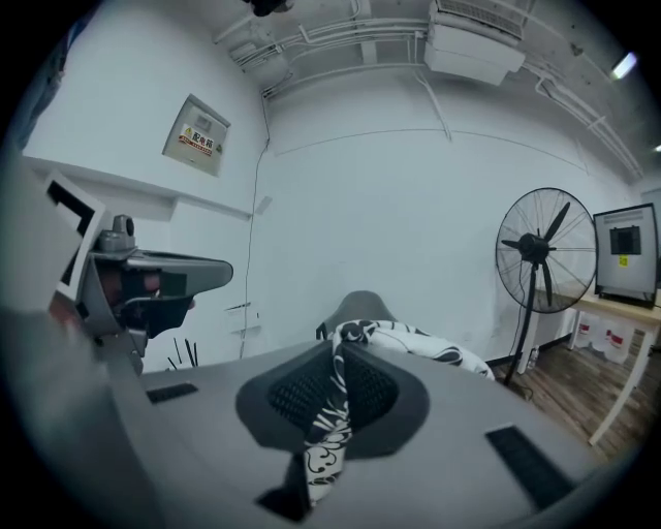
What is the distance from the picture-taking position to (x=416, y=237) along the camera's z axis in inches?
43.91

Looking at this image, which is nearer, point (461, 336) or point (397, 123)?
point (461, 336)

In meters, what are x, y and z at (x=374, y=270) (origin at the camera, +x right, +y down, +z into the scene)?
(0.316, 0.061, 1.193)

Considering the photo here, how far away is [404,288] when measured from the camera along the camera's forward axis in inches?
44.61

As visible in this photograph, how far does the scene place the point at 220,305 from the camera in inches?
41.47

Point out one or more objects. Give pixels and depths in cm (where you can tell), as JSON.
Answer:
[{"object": "cushion", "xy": [413, 347]}, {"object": "chair", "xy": [362, 308], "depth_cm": 111.7}]

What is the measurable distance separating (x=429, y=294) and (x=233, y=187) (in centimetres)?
182.3

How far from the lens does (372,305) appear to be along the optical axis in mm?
1104

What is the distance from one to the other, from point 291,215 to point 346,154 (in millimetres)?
752

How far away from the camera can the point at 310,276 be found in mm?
1321

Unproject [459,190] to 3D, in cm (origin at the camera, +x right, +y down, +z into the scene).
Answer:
(103.4, -59.3, 102.1)

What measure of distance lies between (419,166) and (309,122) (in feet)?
4.059

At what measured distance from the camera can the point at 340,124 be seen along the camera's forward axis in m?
1.264

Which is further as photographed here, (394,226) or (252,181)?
(252,181)

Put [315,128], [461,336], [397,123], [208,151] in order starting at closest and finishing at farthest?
[208,151]
[461,336]
[397,123]
[315,128]

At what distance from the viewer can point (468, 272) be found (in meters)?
1.007

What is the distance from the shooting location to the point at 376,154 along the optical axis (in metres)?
1.188

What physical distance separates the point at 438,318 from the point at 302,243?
4.233 ft
